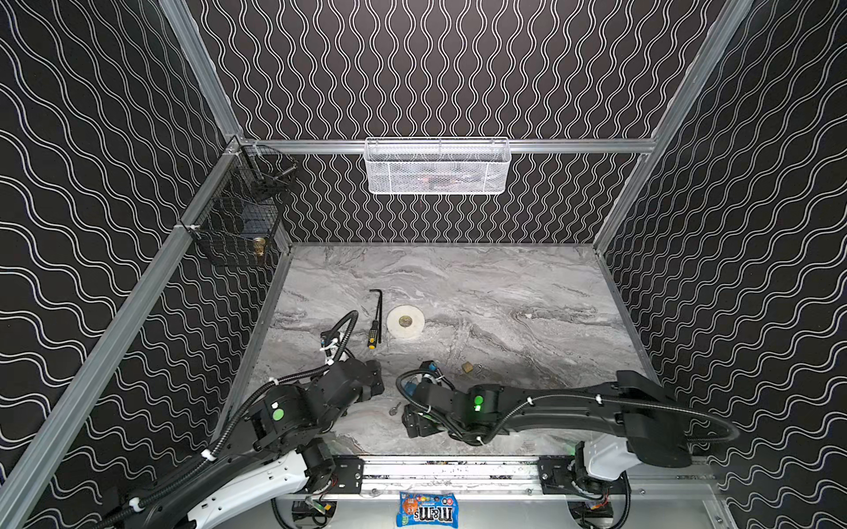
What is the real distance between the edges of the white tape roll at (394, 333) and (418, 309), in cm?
10.9
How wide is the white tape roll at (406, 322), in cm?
11.4
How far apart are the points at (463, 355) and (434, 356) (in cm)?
8.2
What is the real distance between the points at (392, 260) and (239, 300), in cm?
49.6
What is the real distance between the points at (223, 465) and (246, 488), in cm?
16.8
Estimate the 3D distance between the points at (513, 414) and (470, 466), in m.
0.36
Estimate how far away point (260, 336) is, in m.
1.02
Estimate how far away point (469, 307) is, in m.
1.05
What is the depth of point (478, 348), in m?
0.96
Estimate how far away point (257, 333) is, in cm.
105.0
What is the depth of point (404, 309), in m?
1.05
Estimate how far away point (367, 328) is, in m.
1.00
